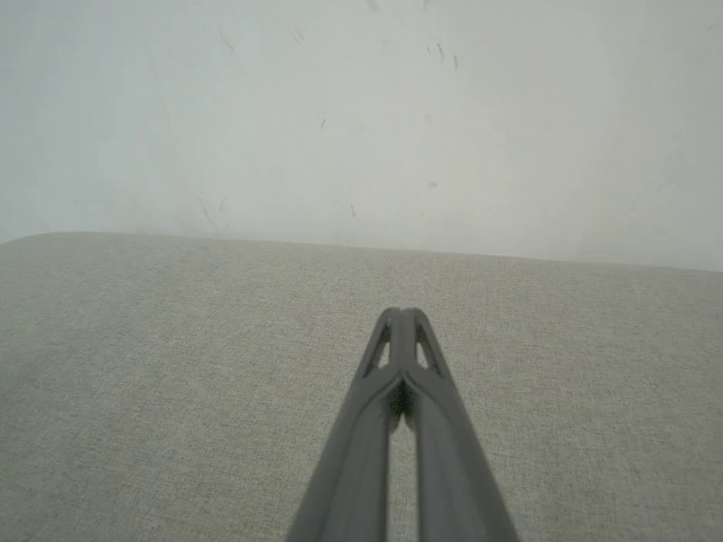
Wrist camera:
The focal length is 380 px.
Pixel (591, 66) nearer to the lens than pixel (402, 519)?
Nope.
depth of pixel (428, 134)
[inches]
19.4 inches.
i need the depth for pixel (281, 83)
[inches]
20.1 inches.
Is the camera closer to pixel (596, 27) than to pixel (697, 520)?
Nope.
Find the depth of pixel (234, 71). [inches]
20.5 inches.
Distance of pixel (428, 134) relative to pixel (596, 27)? [inches]
8.6 inches.
